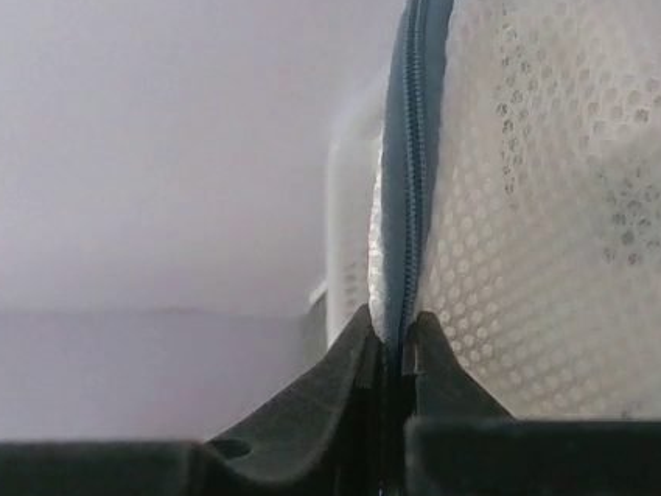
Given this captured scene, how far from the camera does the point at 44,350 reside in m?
1.005

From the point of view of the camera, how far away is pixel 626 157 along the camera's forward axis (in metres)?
0.140

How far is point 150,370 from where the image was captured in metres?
1.033

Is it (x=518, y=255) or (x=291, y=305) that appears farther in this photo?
(x=291, y=305)

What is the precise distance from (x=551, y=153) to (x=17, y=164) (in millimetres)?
559

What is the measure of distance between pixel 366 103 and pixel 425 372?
0.449 meters

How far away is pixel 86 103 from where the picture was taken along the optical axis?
52.4cm

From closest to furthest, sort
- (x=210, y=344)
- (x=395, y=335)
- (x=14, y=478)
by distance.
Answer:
(x=14, y=478)
(x=395, y=335)
(x=210, y=344)

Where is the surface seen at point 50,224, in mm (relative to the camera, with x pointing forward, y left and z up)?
(743, 285, 25)

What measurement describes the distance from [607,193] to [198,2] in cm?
34.1

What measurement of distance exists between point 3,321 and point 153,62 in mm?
659

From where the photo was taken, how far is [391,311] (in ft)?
0.433

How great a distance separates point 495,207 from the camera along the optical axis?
14.8cm

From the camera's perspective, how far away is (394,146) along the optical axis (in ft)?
0.453

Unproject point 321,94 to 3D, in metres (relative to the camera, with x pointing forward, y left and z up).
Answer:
(0.521, 0.006, 0.118)

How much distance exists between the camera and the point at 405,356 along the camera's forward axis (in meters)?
0.113

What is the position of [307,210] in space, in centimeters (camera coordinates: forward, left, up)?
(73.5, 2.3, 4.0)

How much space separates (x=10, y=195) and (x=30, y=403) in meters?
0.417

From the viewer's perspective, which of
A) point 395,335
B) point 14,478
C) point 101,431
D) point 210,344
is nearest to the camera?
point 14,478

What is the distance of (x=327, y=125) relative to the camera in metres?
0.567

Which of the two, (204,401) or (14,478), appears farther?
(204,401)

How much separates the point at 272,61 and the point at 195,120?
10.4cm

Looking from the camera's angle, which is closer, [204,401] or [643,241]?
[643,241]
